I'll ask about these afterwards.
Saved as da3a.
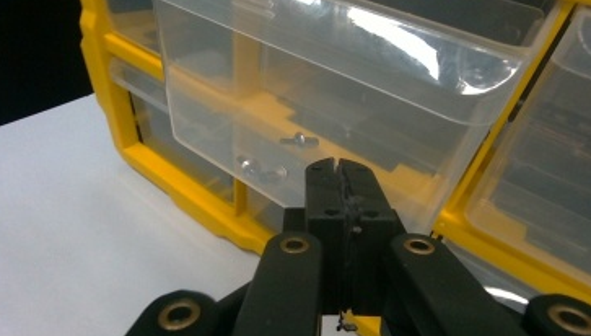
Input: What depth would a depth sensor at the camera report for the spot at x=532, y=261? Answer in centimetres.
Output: 13.3 cm.
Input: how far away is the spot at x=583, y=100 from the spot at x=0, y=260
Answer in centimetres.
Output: 32.1 cm.
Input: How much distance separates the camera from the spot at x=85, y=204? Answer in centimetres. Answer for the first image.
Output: 27.7 cm.
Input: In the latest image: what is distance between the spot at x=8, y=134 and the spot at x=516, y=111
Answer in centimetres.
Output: 40.0 cm.
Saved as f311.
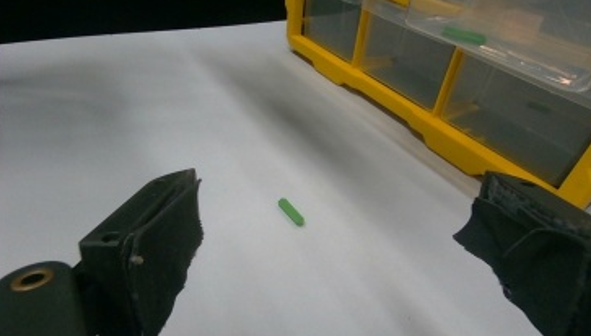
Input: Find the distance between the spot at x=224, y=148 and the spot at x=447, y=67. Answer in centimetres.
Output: 20.7 cm.
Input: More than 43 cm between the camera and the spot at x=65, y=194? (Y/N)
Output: N.
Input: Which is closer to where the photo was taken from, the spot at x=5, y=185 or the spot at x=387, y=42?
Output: The spot at x=5, y=185.
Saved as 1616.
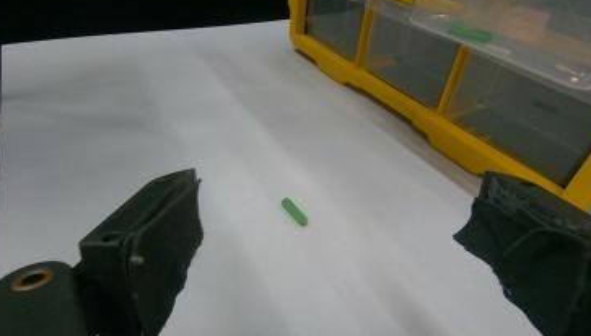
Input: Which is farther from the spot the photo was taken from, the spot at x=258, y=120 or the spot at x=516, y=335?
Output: The spot at x=258, y=120.
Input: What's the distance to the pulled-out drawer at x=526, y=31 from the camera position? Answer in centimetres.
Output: 17.9 cm.
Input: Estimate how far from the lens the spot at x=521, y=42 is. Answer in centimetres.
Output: 18.2 cm.
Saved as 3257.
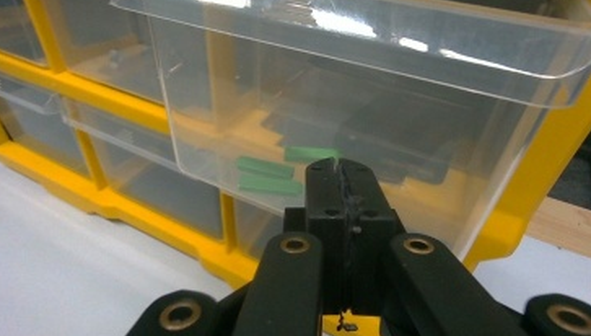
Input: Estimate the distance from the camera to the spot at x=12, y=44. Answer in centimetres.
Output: 22.4 cm.
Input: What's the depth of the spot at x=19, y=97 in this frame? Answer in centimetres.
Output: 23.8 cm.
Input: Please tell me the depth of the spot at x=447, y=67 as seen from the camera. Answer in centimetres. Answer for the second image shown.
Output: 30.7 cm.
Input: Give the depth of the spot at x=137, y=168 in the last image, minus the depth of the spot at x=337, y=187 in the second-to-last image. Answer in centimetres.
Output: -4.2 cm.
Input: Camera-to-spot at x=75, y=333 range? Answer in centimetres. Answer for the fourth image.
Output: 21.1 cm.
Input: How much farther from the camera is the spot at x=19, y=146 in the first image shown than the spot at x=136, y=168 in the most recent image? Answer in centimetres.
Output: 7.9 cm.
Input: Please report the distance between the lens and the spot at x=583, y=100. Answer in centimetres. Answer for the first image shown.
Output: 10.1 cm.
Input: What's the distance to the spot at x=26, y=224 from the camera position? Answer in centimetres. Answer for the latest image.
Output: 27.4 cm.
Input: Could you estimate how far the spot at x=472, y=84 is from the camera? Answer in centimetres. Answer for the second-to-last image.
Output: 29.1 cm.
